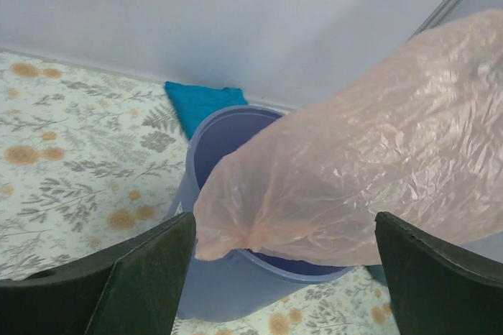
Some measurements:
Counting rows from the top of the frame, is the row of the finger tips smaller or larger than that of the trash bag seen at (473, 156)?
The row number is larger for the finger tips.

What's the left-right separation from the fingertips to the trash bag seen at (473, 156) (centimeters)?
Probably 13.9 cm right.

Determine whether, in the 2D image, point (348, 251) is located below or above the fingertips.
Point (348, 251) appears below the fingertips in the 2D image.

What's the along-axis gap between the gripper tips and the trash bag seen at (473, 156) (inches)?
3.1 in ahead.

